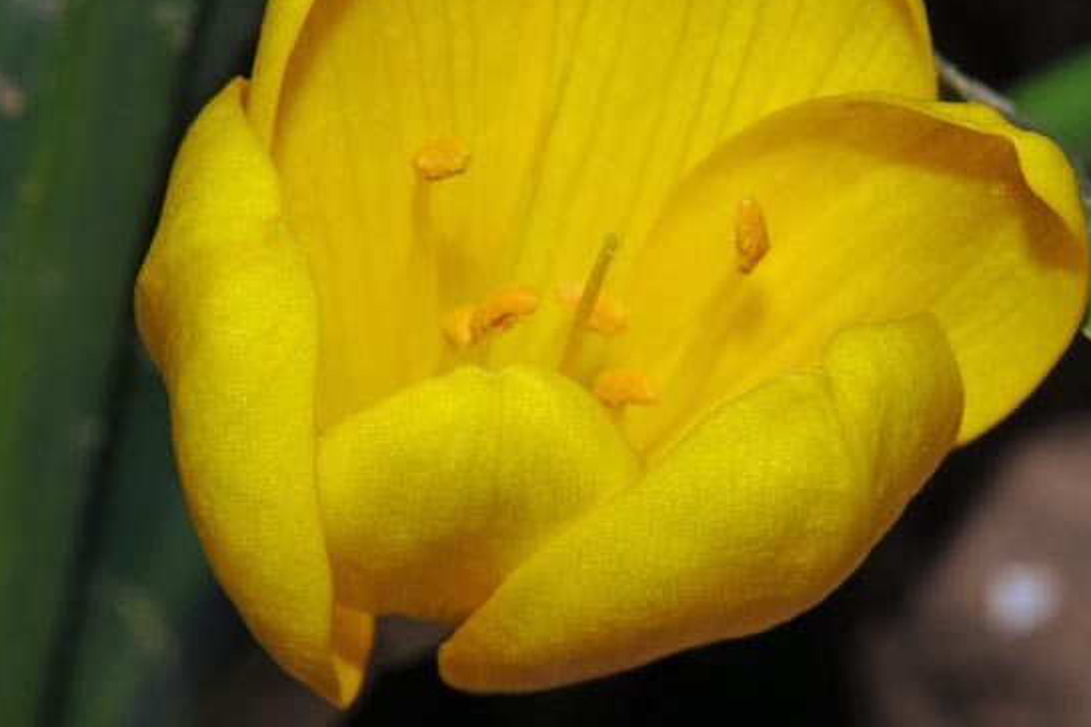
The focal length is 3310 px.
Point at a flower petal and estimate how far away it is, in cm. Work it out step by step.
Position in the image: (245, 395)
Edge pixels: (203, 113), (323, 695)
Size in the image = √((323 - 203)² + (695 - 113)²) = 594 px
Real size ≈ 2.6 cm
Distance from the camera = focal length × real size / size in the image = 3310 × 2.6 / 594 = 14.5 cm
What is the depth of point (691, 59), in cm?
17.1
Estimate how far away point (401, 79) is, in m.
0.167
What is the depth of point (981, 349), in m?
0.165
